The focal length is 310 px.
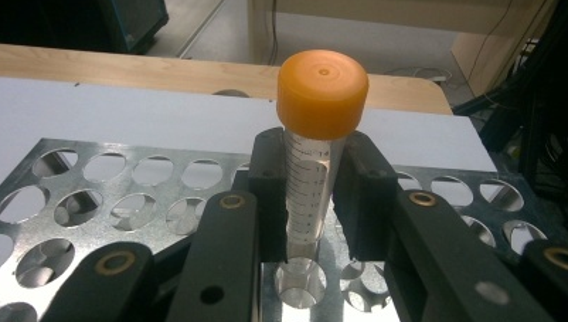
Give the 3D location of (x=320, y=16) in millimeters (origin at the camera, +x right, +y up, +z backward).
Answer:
(161, 629, -1327)

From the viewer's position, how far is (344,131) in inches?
2.68

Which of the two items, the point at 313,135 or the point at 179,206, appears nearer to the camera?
the point at 313,135

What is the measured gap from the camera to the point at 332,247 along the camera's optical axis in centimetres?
10.6

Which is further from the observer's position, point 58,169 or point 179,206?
point 58,169

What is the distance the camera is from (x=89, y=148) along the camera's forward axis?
153 mm

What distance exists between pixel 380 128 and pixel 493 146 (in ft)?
4.038

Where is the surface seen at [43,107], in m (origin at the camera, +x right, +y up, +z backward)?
(-0.226, 0.051, -0.289)

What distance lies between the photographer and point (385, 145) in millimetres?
269

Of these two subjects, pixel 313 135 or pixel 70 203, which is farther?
pixel 70 203

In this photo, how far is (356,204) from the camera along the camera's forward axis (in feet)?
0.258

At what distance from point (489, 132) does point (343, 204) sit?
1404 mm

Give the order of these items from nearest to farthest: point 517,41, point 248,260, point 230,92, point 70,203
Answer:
point 248,260 → point 70,203 → point 230,92 → point 517,41

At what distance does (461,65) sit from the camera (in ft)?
5.617

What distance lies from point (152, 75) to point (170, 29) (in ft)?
6.003

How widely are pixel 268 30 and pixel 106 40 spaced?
2.333 ft

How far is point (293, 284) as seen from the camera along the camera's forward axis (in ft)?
0.348

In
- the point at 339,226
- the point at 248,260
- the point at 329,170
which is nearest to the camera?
the point at 248,260

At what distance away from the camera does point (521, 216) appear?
0.133 m

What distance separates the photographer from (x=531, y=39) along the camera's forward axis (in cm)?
123.1

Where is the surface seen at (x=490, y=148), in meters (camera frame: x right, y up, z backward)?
(0.851, 0.053, -1.248)

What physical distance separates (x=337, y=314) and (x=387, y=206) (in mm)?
49

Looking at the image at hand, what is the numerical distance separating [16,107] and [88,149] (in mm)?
209
